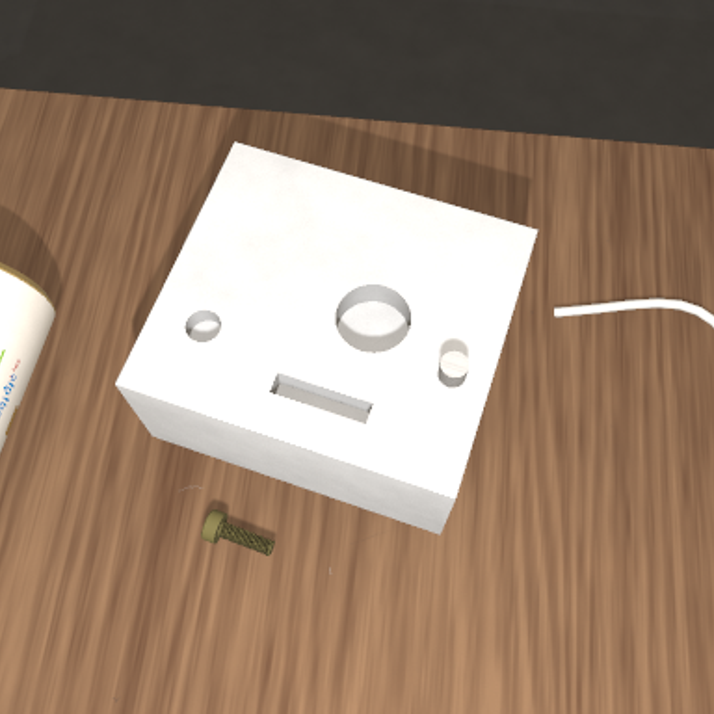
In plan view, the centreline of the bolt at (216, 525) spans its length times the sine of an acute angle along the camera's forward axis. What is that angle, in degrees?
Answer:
21
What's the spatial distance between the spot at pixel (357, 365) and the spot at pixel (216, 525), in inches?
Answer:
4
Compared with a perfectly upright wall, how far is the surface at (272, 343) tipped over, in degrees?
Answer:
90
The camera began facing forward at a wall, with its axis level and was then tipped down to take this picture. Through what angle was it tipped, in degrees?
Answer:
67
